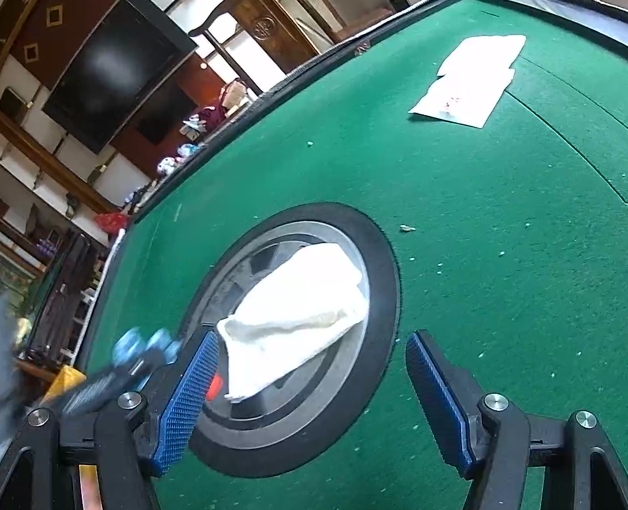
closest between the point at (533, 289) and the point at (372, 37)	point at (533, 289)
point-to-point distance the point at (416, 249)–the point at (458, 57) (centimeters)	25.1
the point at (537, 277) z-depth (centimeters)	14.8
d(the point at (533, 289), the point at (357, 10)) (centimeters)	227.0
depth at the point at (416, 249) (centimeters)	21.1
distance camera to the point at (572, 260) (centimeters)	13.9
the point at (458, 57) distance from lens (centimeters)	30.2
